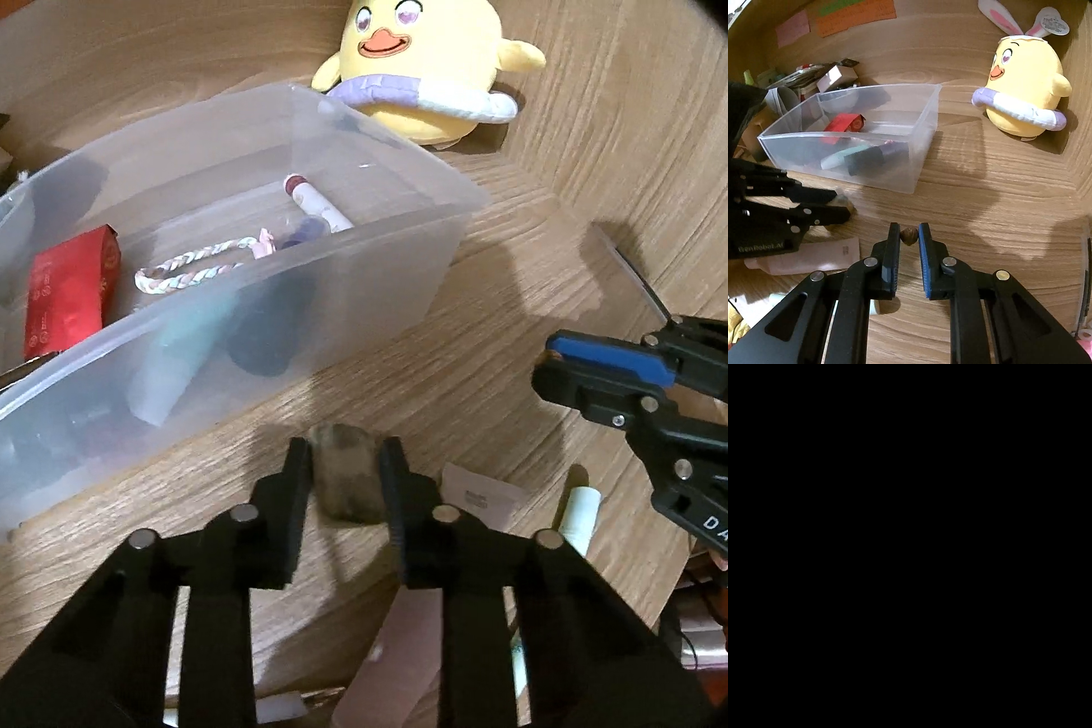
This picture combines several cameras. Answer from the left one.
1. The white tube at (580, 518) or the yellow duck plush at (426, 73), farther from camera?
The yellow duck plush.
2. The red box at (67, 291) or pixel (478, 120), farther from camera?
Pixel (478, 120).
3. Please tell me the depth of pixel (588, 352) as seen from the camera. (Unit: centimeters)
11.6 cm.
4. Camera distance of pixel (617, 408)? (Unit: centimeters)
9.5 cm.
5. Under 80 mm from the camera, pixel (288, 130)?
No.
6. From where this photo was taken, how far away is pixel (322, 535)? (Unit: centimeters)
11.4 cm.
